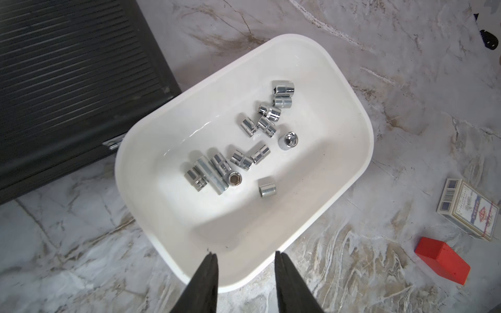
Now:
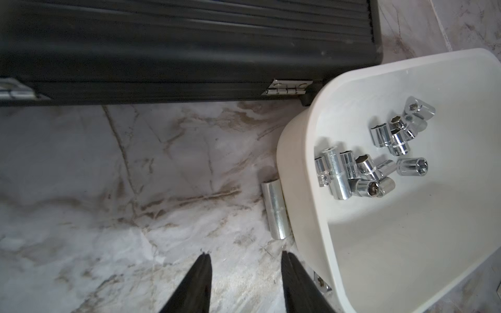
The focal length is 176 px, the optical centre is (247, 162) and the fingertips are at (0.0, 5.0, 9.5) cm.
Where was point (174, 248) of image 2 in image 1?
[98, 275]
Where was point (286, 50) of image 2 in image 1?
[87, 127]
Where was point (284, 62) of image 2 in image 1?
[93, 133]
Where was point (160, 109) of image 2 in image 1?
[56, 184]
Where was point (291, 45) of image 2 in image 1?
[87, 124]
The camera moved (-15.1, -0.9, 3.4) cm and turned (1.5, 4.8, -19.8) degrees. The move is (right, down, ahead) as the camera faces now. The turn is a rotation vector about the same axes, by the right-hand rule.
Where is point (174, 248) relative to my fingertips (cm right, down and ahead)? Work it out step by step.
In image 1: (98, 275)
Lens distortion: small
With the camera's turn undone = (98, 275) rotated by (-1.5, -4.8, 19.8) degrees = (34, 226)
Shift in x = 34 - 174 = -140 px
Pixels from centre = 34 - 247 = -213 px
Depth = (focal length * move right - pixels from centre * move ahead) / shift = (176 * (-15.1) - (-213) * 3.4) / (-140) = (-2657.6 - (-724.2)) / (-140) = -1933.4 / (-140) = 13.8 cm
Right of the camera ~ -5.8 cm
Down from the camera ~ 6.4 cm
From the fingertips = (right, down, depth) - fingertips = (-5.8, 6.4, 13.8) - (0.0, 5.0, 9.5) = (-5.8, 1.4, 4.3) cm
Between the fingers? no
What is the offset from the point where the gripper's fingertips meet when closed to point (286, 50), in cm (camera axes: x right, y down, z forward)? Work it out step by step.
In image 1: (87, 127)
Lens distortion: small
With the camera's turn undone = (87, 127) rotated by (-1.5, -4.8, 19.8) degrees = (83, 71)
Shift in x = 83 - 286 = -203 px
Pixels from centre = 83 - 247 = -164 px
Depth = (focal length * move right - pixels from centre * move ahead) / shift = (176 * (-15.1) - (-164) * 3.4) / (-203) = (-2657.6 - (-557.6)) / (-203) = -2100 / (-203) = 10.3 cm
Right of the camera ~ 2.3 cm
Down from the camera ~ -6.2 cm
From the fingertips = (right, down, depth) - fingertips = (2.3, -6.2, 10.3) - (0.0, 5.0, 9.5) = (2.3, -11.2, 0.8) cm
Between the fingers? no
